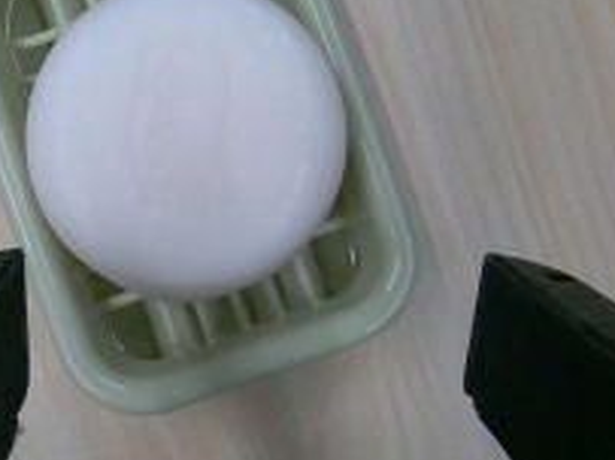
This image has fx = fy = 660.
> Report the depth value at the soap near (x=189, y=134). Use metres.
0.125 m
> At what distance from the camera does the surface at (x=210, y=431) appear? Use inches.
7.0 in
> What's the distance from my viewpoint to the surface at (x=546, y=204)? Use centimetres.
19.6 cm
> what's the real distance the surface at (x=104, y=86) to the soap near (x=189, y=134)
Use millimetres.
19 mm
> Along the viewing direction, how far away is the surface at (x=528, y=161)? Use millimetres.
196 mm
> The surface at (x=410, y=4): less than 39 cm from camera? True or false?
true
